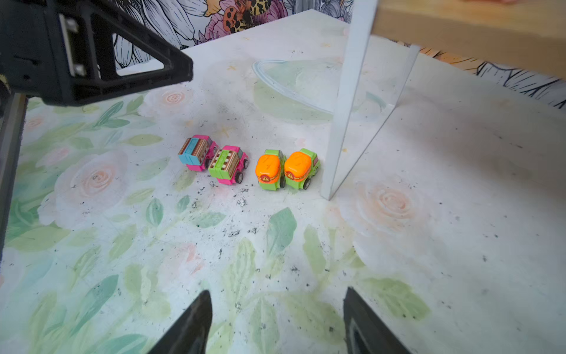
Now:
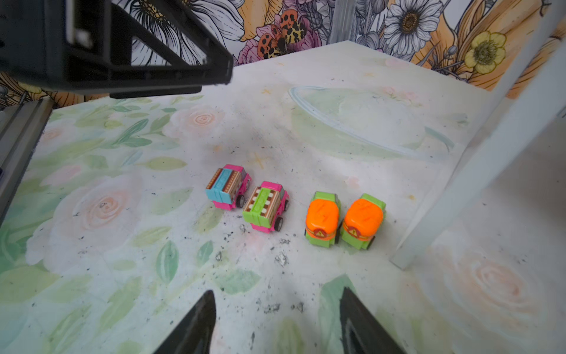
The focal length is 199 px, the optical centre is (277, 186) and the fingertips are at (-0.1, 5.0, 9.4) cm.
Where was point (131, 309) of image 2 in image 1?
[131, 245]
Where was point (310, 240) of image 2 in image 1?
[263, 186]
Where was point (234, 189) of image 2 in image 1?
[202, 153]
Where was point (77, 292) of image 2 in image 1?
[88, 239]
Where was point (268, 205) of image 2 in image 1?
[226, 162]
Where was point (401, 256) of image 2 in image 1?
[325, 189]
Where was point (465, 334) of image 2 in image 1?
[363, 234]
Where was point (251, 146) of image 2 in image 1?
[218, 119]
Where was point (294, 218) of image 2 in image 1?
[252, 172]
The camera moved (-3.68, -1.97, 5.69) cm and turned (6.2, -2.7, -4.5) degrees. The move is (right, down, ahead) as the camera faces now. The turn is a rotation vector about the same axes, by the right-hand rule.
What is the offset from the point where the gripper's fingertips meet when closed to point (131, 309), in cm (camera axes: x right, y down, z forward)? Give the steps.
Same point in image 1: (131, 245)
Lens distortion: small
Corrected for the turn = (131, 245) rotated by (-6.2, 2.7, 4.5) degrees = (135, 255)
Disparity in y = 255 - 309 = -54 px
Pixels from centre = 255 - 186 = 69 px
Depth = (focal length × move down - pixels from centre × move ahead) / disparity = (199 × (-1.97) - 69 × 5.69) / (-54) = (-392.03 - 392.61) / (-54) = -784.64 / (-54) = 14.5 cm
Right of the camera ≈ -10.7 cm
Down from the camera ≈ 8.4 cm
From the fingertips = (right, down, depth) - fingertips = (-10.7, 8.4, 14.5) - (-0.1, 5.0, 9.4) = (-10.6, 3.4, 5.1) cm
Would the fingertips close on that exact spot? no
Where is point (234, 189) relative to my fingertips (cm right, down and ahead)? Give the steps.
Same point in image 1: (202, 153)
Lens distortion: small
Corrected for the turn = (202, 153) rotated by (-6.2, 2.7, 4.5) degrees = (215, 170)
Disparity in x = 215 - 234 = -19 px
Pixels from centre = 215 - 277 = -62 px
Depth = (focal length × move right - pixels from centre × move ahead) / disparity = (199 × (-3.68) - (-62) × 5.69) / (-19) = (-732.32 - (-352.78)) / (-19) = -379.54 / (-19) = 20.0 cm
Right of the camera = (x - centre x) × depth / focal length = (234 - 277) × 20.0 / 199 = -4.3 cm
Down from the camera = (y - centre y) × depth / focal length = (189 - 186) × 20.0 / 199 = 0.3 cm
From the fingertips = (right, down, depth) - fingertips = (-4.3, 0.3, 20.0) - (-0.1, 5.0, 9.4) = (-4.2, -4.7, 10.6) cm
Would the fingertips close on that exact spot? no
